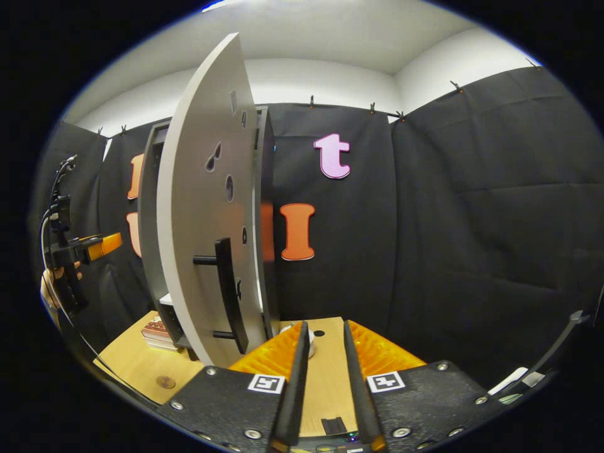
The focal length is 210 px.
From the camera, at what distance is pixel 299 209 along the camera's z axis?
1.302ft

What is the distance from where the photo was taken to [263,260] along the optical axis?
0.621 ft

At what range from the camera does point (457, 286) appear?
0.868ft

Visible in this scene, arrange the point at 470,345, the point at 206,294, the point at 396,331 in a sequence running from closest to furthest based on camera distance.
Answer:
the point at 206,294
the point at 470,345
the point at 396,331

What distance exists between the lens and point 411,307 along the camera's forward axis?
1.211ft

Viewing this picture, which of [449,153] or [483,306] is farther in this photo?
[449,153]

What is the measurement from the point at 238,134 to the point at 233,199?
0.048 metres

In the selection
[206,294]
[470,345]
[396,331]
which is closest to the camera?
[206,294]

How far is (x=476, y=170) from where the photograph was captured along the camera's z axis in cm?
22.4

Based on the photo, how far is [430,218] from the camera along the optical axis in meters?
0.335

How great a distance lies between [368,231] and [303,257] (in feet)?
0.498

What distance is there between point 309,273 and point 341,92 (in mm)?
581

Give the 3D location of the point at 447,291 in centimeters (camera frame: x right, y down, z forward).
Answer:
(26.7, 13.8, 28.3)

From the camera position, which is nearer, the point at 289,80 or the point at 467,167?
the point at 467,167

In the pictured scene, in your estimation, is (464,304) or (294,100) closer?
(464,304)

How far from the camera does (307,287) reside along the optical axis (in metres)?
0.411

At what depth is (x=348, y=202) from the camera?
408mm

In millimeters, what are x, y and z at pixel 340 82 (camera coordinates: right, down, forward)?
(105, -525, 475)

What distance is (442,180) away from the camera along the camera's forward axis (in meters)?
0.302

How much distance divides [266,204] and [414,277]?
351 millimetres

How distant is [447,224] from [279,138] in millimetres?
383

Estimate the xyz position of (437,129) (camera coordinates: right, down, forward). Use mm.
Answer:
(264, -225, 291)

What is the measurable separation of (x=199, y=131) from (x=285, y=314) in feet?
1.443
